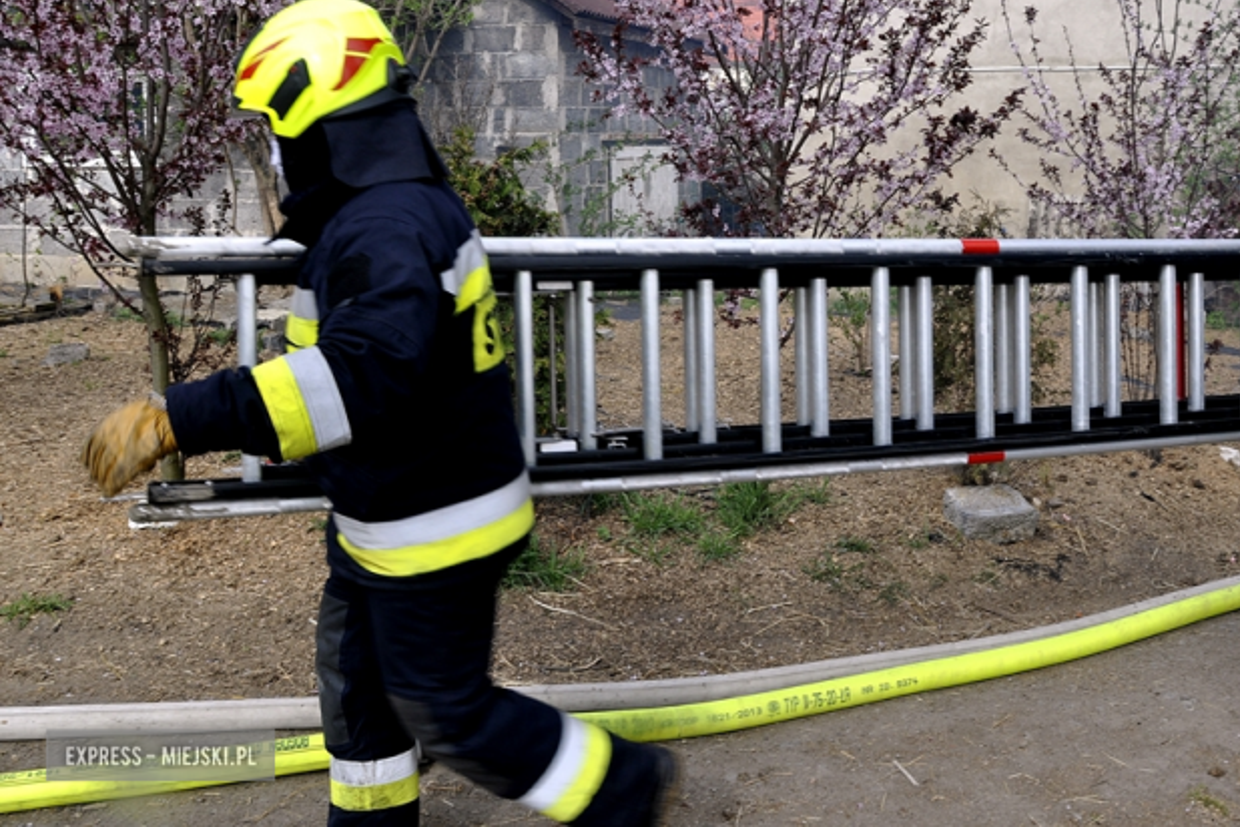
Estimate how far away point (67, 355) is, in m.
8.301
